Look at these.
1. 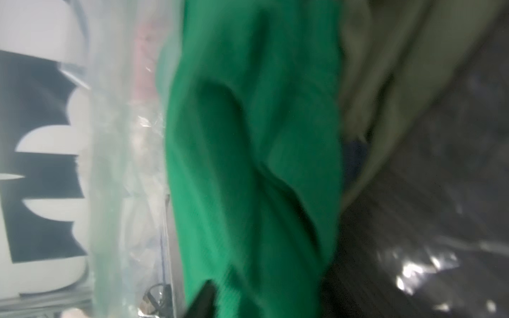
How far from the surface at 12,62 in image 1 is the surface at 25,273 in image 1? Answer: 38.2 cm
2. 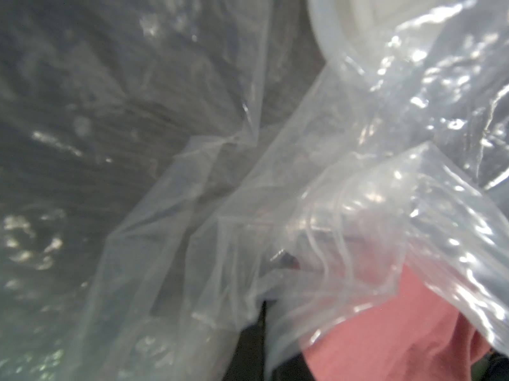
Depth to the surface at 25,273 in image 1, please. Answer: 52.1 cm
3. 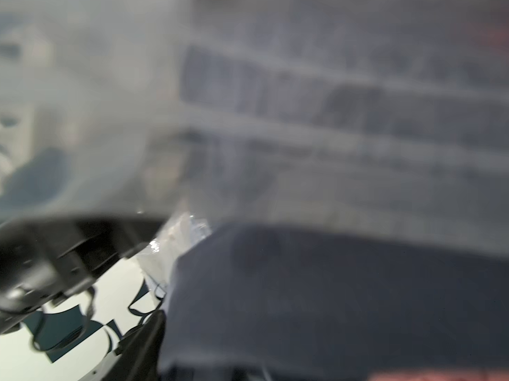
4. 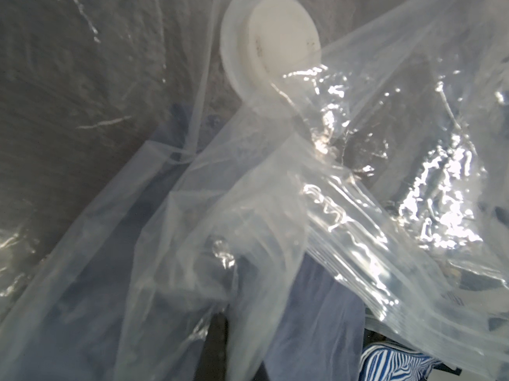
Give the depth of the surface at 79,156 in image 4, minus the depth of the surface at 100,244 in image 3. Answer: -2.8 cm
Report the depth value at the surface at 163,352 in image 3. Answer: 7.7 cm
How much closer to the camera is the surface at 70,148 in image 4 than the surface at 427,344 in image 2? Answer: 6.7 cm
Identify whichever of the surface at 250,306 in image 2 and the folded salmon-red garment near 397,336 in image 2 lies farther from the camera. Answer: the folded salmon-red garment near 397,336 in image 2
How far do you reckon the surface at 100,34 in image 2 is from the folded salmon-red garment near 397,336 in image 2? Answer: 21.4 cm
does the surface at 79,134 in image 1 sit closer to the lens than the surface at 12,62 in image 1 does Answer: no
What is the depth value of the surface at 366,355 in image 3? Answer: 8.2 cm
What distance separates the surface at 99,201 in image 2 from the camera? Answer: 6.2 cm
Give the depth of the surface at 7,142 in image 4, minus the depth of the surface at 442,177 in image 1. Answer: 2.7 cm
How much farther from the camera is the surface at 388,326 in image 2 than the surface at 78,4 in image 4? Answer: 5.4 cm
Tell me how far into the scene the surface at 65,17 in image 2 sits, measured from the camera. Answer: 4.6 cm
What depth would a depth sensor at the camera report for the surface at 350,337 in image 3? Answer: 8.4 cm
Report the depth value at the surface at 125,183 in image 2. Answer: 6.3 cm
